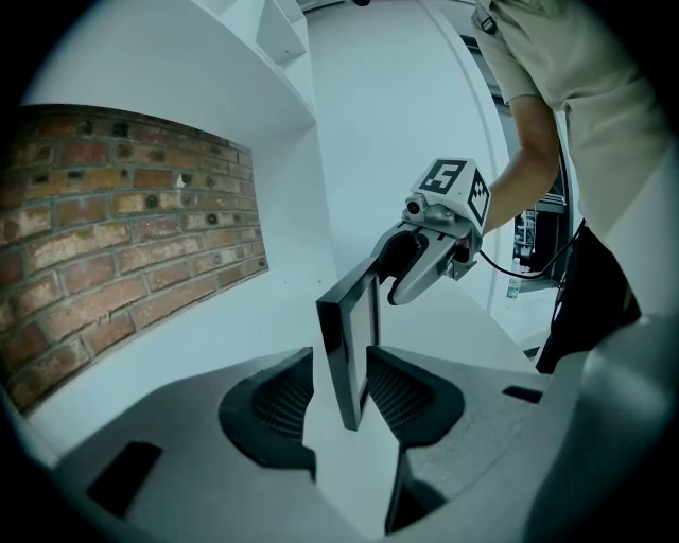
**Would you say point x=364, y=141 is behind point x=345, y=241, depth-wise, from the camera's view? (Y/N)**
Y

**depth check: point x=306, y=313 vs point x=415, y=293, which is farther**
point x=306, y=313

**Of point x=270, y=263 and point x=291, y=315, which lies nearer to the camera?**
point x=291, y=315

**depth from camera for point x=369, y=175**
around 641 millimetres

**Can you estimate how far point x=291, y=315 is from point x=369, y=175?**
around 643 millimetres

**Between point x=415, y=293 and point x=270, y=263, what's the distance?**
around 494 millimetres

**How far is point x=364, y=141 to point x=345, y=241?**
around 508 millimetres

